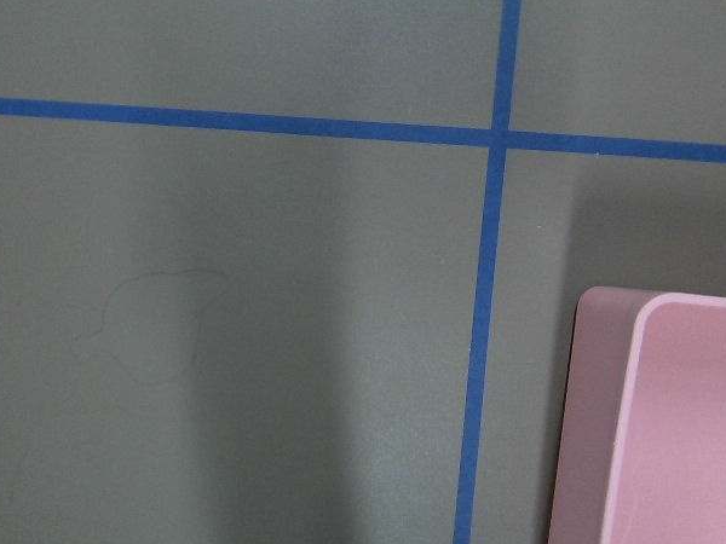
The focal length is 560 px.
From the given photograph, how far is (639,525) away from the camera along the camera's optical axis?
0.336m

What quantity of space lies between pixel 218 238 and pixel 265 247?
0.029 meters

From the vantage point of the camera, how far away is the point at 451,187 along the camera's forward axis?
32.5cm

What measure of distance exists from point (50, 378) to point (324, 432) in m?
0.174

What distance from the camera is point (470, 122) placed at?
1.052 ft

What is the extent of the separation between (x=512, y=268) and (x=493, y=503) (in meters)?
0.144

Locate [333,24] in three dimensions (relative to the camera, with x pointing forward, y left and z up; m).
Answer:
(0.320, 0.017, 0.143)

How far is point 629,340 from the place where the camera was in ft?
0.766

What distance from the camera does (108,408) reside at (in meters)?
0.351

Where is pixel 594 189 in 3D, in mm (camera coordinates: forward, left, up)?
(320, -134, 48)

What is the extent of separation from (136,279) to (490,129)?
0.229 m

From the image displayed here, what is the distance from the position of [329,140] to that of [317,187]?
28 millimetres

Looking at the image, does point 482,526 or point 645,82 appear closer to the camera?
point 645,82

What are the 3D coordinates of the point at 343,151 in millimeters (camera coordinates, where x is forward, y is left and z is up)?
(327, 12, 71)

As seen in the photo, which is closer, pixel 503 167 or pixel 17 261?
pixel 503 167

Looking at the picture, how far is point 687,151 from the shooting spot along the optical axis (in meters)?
0.314

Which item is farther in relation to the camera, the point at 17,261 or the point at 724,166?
the point at 17,261

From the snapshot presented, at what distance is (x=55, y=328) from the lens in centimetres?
34.8

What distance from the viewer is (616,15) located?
1.016ft

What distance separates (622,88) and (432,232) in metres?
0.135

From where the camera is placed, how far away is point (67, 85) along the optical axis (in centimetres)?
33.3
